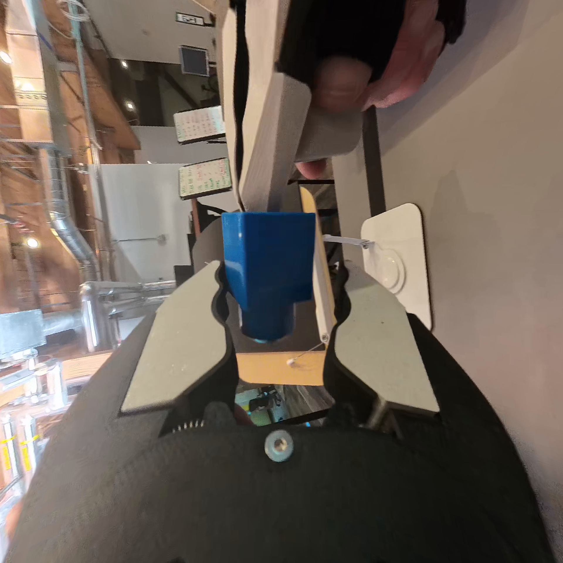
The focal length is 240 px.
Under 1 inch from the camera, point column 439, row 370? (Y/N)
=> N
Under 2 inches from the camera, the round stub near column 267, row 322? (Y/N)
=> N
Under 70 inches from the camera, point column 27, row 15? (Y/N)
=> N
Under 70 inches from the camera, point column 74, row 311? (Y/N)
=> N
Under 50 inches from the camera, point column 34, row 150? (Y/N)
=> N
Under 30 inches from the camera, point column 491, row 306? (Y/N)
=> Y
